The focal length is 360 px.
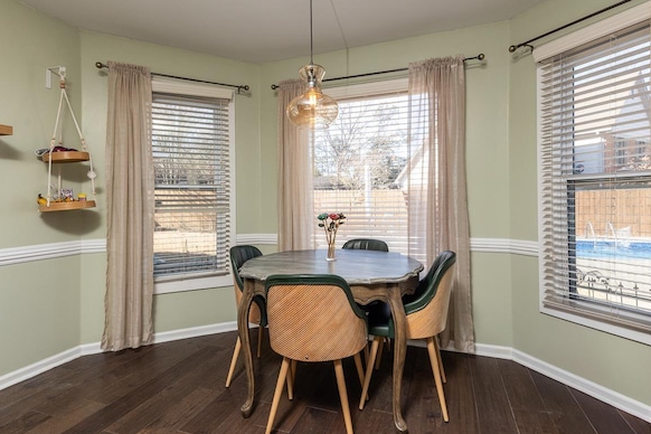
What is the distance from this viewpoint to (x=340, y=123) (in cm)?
337

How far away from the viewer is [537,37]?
2483mm

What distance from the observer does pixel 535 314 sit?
2.63 m

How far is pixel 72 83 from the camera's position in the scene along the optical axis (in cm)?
294

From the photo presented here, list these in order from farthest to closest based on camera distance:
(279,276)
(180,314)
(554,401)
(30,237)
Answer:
(180,314)
(30,237)
(554,401)
(279,276)

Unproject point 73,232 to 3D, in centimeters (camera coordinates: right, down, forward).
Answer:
(-202, 12, 294)

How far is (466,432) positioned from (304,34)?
3073 mm

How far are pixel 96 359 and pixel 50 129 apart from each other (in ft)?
5.96

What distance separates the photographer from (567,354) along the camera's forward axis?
7.83 feet

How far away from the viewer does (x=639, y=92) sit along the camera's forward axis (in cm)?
201

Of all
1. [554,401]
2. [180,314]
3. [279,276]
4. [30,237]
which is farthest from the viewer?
[180,314]

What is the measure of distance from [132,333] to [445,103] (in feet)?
10.5

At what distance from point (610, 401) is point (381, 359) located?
57.0 inches

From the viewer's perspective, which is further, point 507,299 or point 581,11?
point 507,299

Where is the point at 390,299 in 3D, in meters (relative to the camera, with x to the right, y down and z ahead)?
(0.35, 0.43, 1.89)

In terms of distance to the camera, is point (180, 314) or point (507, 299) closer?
point (507, 299)

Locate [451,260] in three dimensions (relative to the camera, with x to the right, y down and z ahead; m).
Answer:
(0.72, 0.25, 2.03)

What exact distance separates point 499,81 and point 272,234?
95.7 inches

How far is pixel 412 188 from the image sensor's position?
3.02 meters

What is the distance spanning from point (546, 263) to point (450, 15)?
1976 millimetres

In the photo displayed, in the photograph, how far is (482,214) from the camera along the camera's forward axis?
2881 millimetres

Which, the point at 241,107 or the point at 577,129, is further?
the point at 241,107

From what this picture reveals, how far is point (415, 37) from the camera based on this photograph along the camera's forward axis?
3.08m
